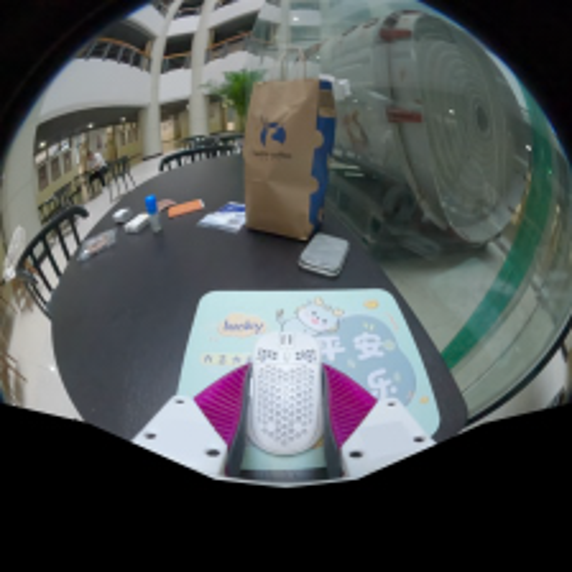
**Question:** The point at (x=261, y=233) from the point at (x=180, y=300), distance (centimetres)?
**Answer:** Roughly 20.6 centimetres.

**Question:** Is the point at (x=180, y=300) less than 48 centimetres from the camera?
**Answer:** Yes.

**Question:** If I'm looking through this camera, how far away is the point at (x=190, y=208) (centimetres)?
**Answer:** Roughly 51.0 centimetres.

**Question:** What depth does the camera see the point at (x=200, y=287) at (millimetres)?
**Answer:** Roughly 301 millimetres.

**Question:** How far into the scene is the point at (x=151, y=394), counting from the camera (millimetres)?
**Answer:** Roughly 177 millimetres.

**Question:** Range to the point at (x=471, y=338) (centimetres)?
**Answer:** Roughly 19.8 centimetres.

